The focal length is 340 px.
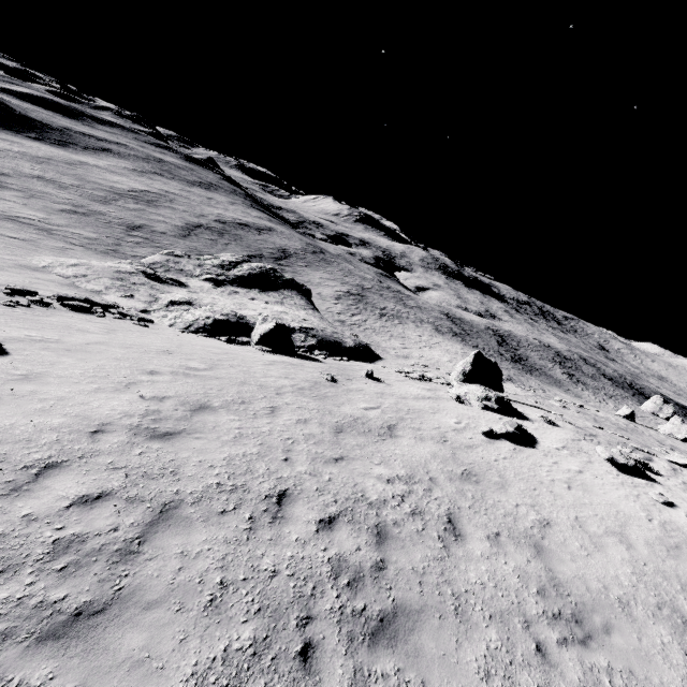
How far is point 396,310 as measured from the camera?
230ft

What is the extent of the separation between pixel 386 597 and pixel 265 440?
4.57 m

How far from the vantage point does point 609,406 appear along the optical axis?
239 ft

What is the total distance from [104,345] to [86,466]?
25.1 ft

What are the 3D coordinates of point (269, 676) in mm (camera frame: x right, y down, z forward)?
(-903, 4094, 4219)

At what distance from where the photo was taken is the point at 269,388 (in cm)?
1273

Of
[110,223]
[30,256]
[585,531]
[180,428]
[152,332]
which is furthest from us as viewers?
[110,223]

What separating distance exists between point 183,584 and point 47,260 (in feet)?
103

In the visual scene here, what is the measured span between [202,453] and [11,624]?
3891 mm

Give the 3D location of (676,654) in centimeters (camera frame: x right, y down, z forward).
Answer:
(632, 589, 651)

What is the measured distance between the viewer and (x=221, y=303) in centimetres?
3050

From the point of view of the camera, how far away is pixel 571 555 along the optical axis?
27.2 ft

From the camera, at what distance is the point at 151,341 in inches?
584

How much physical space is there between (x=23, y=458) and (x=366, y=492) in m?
6.68

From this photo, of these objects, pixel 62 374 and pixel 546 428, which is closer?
pixel 62 374

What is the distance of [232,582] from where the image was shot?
513 centimetres

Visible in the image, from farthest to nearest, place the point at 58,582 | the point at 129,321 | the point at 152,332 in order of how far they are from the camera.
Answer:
the point at 129,321
the point at 152,332
the point at 58,582

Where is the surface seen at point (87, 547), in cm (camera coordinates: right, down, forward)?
(-367, 293, 492)

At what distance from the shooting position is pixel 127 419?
26.6ft

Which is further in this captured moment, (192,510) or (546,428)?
(546,428)

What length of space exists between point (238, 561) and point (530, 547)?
6756 millimetres

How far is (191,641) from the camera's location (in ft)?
14.0
